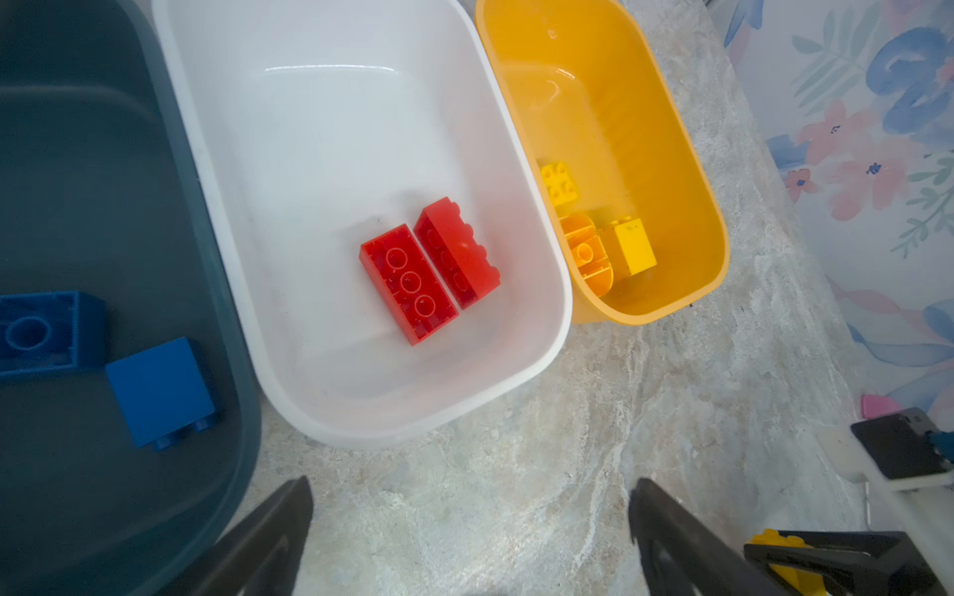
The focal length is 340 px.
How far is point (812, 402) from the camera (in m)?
0.367
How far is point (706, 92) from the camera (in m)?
0.422
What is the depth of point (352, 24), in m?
0.217
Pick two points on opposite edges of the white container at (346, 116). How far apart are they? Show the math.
Actual size ≈ 16.1 cm
Edge pixels: (217, 238), (522, 150)
Size in the image = √((522 - 217)² + (238 - 150)²) = 317 px
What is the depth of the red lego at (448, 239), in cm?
20.4
